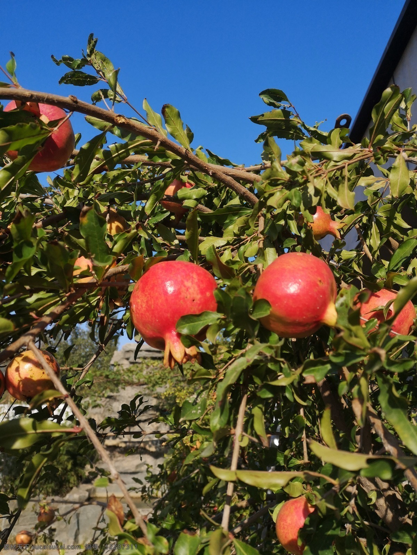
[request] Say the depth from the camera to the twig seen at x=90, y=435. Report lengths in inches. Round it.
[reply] 18in
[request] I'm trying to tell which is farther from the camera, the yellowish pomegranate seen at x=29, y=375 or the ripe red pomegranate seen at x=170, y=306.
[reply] the yellowish pomegranate
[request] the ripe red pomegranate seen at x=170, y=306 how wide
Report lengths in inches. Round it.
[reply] 3in
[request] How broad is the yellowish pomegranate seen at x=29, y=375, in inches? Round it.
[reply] 3in
